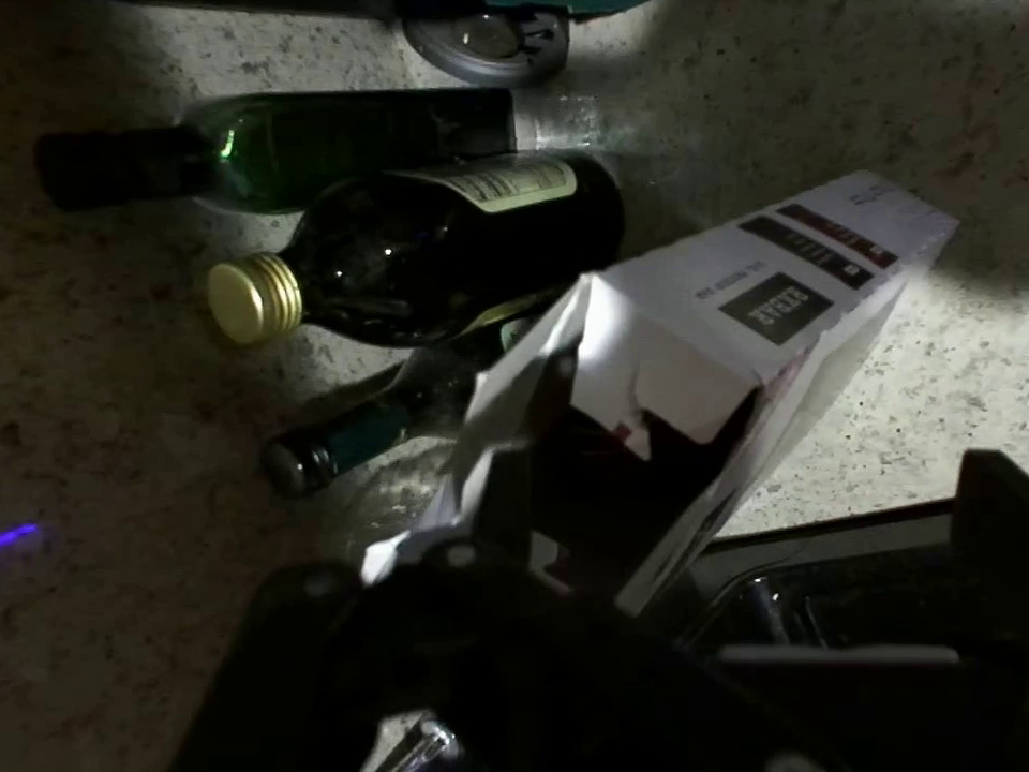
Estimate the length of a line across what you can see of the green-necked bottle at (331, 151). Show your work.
Real size ≈ 26.9 cm
Opposite edges: (35, 158), (513, 147)
Size in the image = √((513 − 35)² + (158 − 147)²) = 478 px
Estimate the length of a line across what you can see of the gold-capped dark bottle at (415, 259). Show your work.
Real size ≈ 8.3 cm
Opposite edges: (403, 171), (428, 343)
Size in the image = √((428 − 403)² + (343 − 171)²) = 174 px
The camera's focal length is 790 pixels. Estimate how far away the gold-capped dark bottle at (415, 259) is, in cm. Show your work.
Distance = focal length × real size / size in the image = 790 × 8.3 / 174 = 37.7 cm
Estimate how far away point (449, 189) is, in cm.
37.5
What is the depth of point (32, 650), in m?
0.303
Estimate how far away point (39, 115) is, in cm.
35.9
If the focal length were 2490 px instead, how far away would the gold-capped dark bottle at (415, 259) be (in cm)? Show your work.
Distance = focal length × real size / size in the image = 2490 × 8.3 / 174 = 118.8 cm
